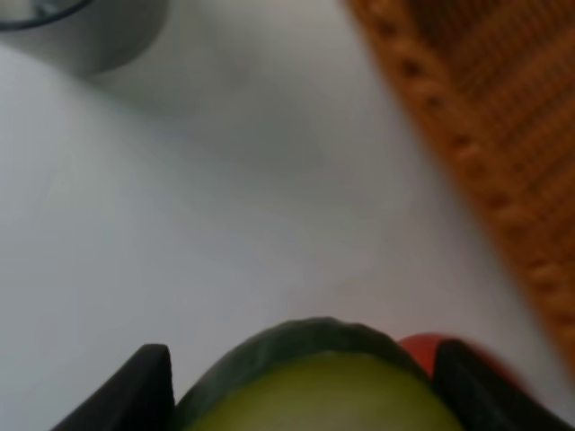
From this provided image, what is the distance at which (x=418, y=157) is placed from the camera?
239 mm

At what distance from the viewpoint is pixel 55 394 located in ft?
0.76

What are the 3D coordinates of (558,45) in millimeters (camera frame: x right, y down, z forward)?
(114, -73, 228)

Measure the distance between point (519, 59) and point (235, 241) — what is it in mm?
141

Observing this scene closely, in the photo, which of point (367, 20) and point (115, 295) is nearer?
point (367, 20)

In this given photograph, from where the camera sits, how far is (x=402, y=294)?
9.72 inches

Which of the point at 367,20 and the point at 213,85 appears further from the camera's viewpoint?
the point at 213,85

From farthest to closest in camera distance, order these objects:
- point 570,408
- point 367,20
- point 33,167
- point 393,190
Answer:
point 570,408
point 393,190
point 33,167
point 367,20

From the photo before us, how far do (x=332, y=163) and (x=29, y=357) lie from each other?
152mm

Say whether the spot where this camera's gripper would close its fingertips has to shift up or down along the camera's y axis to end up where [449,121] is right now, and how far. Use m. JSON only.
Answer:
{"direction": "up", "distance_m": 0.062}

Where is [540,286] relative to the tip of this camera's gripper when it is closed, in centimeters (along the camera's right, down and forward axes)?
(8.0, -0.8, 6.3)

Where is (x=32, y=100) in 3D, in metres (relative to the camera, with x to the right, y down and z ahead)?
(-0.099, -0.047, 0.215)

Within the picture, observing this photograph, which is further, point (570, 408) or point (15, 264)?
point (570, 408)

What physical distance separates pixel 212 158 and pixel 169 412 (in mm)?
135

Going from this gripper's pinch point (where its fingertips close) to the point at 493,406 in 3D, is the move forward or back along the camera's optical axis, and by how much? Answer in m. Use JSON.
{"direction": "back", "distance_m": 0.029}

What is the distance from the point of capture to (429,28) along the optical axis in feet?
0.73

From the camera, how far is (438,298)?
0.25 meters

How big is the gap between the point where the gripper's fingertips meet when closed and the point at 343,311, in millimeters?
127

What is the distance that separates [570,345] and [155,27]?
19.2cm

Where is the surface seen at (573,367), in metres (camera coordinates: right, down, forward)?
(0.103, 0.053, 0.196)

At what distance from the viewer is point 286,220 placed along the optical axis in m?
0.23

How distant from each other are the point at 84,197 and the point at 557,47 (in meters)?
0.20

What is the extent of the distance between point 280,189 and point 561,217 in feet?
0.41

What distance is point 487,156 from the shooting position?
0.570 ft

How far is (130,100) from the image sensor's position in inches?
8.65

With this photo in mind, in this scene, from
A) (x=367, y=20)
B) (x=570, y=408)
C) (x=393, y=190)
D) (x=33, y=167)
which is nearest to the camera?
(x=367, y=20)

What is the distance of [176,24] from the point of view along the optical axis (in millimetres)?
218
